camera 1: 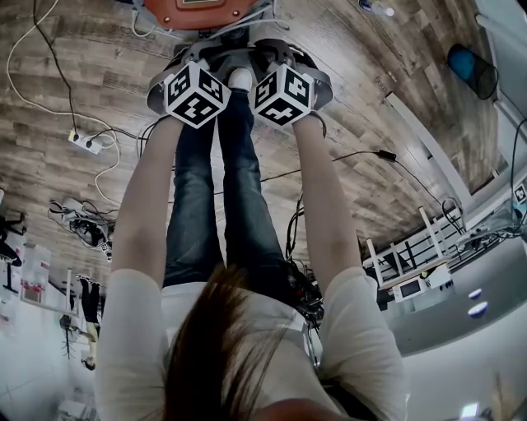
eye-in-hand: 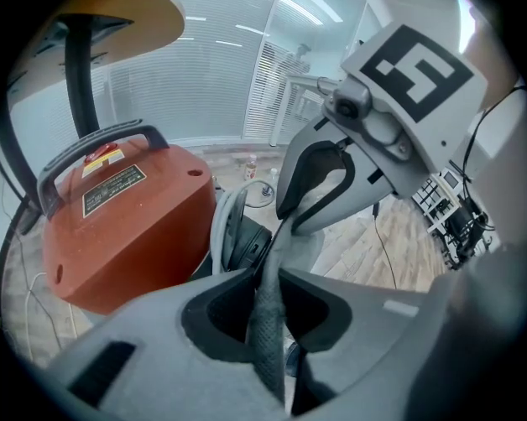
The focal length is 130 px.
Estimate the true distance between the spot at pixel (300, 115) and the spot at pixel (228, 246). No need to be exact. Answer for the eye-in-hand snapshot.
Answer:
approximately 160cm
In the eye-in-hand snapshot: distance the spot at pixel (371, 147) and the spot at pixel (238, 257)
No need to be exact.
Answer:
approximately 15cm
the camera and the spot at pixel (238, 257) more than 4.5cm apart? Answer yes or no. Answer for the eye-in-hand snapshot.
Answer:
yes
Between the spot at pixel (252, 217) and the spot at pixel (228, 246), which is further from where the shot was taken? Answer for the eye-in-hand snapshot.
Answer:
the spot at pixel (252, 217)
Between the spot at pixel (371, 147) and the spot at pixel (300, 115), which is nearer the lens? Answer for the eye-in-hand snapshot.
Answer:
the spot at pixel (371, 147)
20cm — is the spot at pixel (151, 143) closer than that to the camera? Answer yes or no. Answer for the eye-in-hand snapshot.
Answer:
yes
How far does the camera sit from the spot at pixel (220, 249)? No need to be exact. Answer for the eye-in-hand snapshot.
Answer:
approximately 10cm
